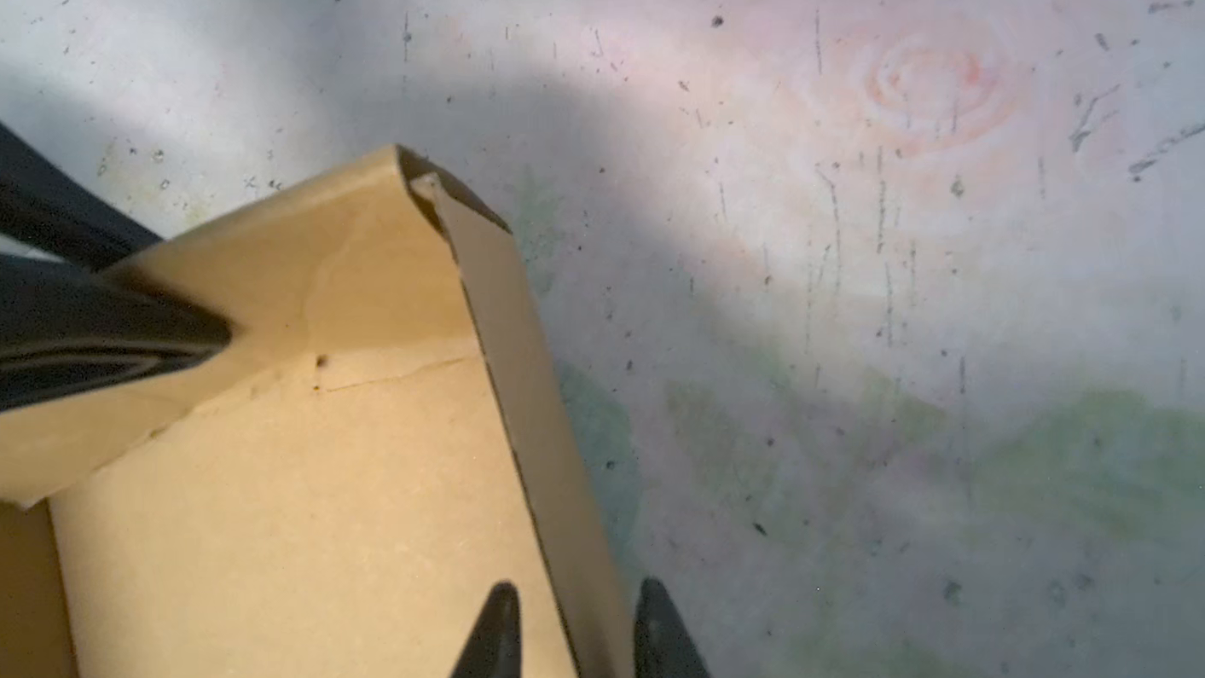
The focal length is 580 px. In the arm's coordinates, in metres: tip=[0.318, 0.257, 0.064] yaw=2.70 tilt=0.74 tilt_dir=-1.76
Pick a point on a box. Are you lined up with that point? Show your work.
Box: pixel (226, 608)
Spot straight below the gripper: (561, 613)
Offset right in the image ≈ -0.098 m
Offset up in the image ≈ -0.013 m
Image right, in the arm's axes = (cos(yaw), sin(yaw)) = (cos(2.70), sin(2.70)) = (-0.904, 0.427)
Image up, in the arm's axes = (-sin(yaw), cos(yaw)) = (-0.427, -0.904)
Move = offset right · image right + offset up · image up = -0.098 · (-0.904, 0.427) + (-0.013) · (-0.427, -0.904) = (0.094, -0.030) m
Target = tip + move = (0.318, 0.257) + (0.094, -0.030) = (0.412, 0.227) m
Length of the move = √(0.094² + (-0.030)²) = 0.099 m
Lined up (within 0.02 m)? 0.099 ≥ 0.02, so no
